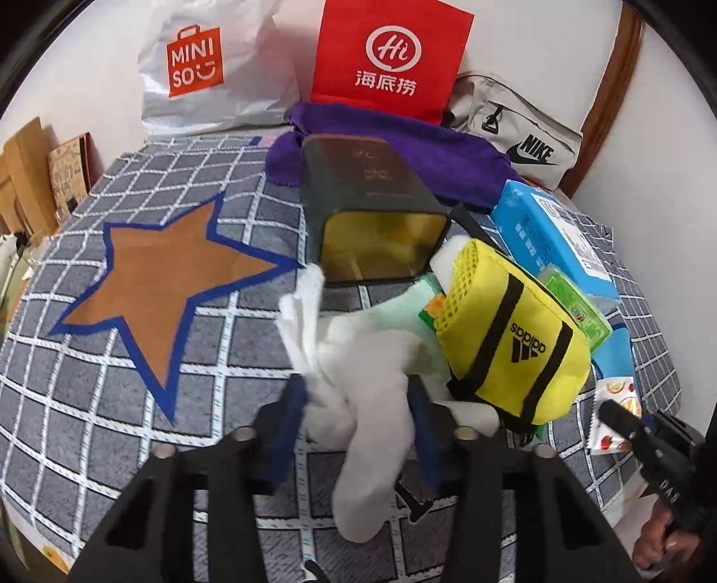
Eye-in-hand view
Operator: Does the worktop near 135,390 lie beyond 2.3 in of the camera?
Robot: yes
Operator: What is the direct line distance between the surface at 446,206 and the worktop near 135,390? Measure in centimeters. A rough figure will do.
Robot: ~33 cm
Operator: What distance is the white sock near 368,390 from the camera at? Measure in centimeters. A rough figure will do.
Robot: ~10 cm
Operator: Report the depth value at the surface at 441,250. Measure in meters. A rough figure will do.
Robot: ~0.16 m
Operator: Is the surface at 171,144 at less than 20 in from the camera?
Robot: yes
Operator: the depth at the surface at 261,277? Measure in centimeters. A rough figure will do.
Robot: ~17 cm
